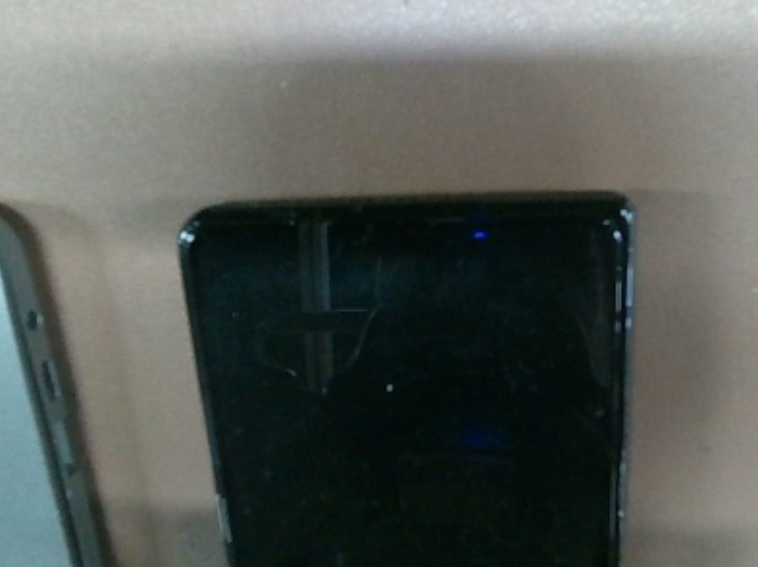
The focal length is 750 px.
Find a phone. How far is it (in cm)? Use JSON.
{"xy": [412, 360], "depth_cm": 11.7}
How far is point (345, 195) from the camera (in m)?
0.13
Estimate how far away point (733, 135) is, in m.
0.12
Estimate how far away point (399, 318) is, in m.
0.12
